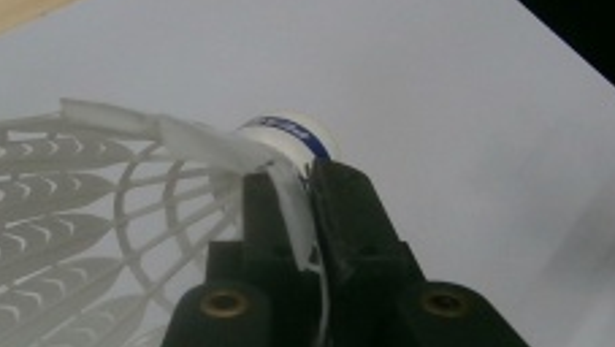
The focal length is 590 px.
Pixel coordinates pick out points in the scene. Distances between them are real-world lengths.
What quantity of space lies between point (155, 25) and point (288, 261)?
40.5 cm

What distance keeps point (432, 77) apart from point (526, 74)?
0.333 ft

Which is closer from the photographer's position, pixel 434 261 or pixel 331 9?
pixel 434 261

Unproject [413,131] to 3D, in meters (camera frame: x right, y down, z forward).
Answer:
(0.084, -0.034, 0.489)

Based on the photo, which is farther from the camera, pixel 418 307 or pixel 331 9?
pixel 331 9

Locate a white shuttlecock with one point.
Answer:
(79,215)

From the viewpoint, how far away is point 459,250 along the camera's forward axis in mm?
453

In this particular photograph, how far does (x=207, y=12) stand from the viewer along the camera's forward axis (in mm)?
473

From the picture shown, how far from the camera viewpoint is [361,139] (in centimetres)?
46.9

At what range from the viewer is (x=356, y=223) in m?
0.090

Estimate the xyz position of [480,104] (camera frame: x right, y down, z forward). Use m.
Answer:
(0.148, -0.060, 0.527)

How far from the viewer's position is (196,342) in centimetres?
6.5

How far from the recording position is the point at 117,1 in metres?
0.447

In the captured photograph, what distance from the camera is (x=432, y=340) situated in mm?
66

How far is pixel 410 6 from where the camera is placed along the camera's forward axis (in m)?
0.554

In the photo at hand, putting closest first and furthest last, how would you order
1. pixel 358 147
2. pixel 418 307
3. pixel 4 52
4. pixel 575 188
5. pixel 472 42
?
pixel 418 307, pixel 4 52, pixel 358 147, pixel 575 188, pixel 472 42

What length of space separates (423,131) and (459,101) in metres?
0.052

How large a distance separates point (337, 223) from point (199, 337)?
0.032m
